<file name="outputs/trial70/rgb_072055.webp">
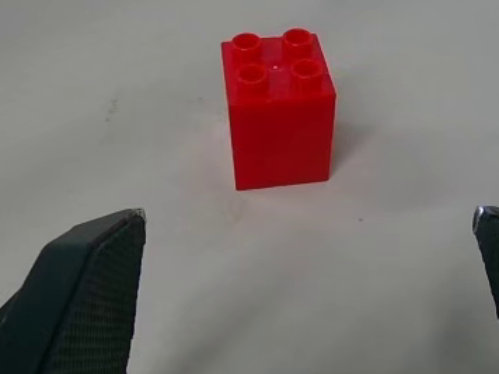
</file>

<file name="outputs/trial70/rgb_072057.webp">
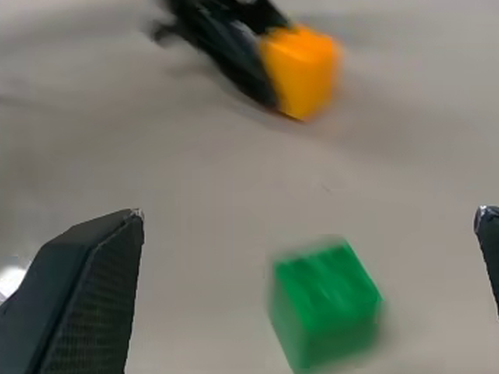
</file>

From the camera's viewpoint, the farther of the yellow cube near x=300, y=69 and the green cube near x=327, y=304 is the yellow cube.
